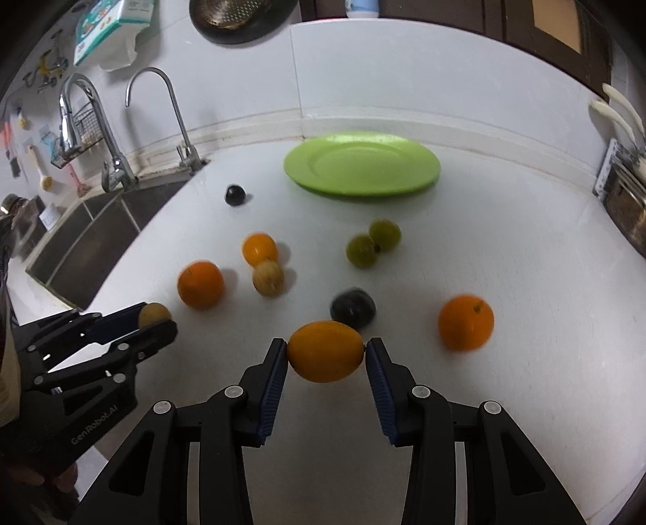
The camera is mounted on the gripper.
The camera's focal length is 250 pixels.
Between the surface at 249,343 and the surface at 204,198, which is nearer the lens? the surface at 249,343
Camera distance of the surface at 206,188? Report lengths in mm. 344 millimetres
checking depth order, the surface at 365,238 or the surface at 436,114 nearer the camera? the surface at 365,238
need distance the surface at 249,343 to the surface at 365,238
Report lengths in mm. 120 millimetres
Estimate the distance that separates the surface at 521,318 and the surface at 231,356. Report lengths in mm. 235 millimetres
